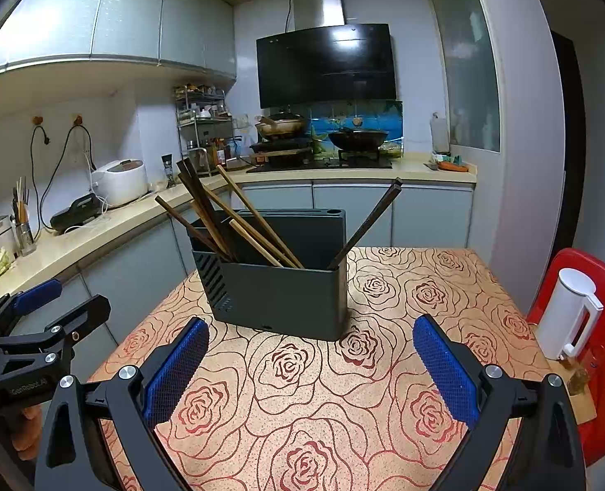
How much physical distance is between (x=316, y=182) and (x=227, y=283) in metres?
0.873

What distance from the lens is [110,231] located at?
60.9cm

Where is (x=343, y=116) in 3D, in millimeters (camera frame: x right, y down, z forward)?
(253, -821, 1451)

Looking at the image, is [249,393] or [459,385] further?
[249,393]

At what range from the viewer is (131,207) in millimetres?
884

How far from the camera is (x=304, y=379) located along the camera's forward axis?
27.3 cm

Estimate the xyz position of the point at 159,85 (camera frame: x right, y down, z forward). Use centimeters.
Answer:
(-82.5, -91.4, 106.6)

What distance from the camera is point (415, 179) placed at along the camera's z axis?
3.263 feet

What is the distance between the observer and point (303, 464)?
0.172m

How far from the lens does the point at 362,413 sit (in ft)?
0.723

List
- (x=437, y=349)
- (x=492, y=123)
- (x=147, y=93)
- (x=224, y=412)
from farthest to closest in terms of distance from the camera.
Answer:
1. (x=147, y=93)
2. (x=492, y=123)
3. (x=224, y=412)
4. (x=437, y=349)

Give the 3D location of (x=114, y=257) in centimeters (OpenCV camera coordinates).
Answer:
(-58.8, 3.4, 63.4)

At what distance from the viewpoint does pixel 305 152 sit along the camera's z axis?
1331mm

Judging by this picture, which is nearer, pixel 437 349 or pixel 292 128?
pixel 437 349

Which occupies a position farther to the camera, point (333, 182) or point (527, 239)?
point (333, 182)

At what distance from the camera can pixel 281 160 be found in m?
1.332

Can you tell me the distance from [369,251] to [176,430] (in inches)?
19.83

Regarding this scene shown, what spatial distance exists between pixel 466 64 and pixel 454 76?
0.763 ft

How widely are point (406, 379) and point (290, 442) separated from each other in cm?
15.0

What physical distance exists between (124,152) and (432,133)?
1798 mm

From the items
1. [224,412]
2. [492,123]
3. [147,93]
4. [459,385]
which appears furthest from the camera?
[147,93]

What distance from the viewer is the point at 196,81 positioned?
1265mm

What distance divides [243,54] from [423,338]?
199.1 cm
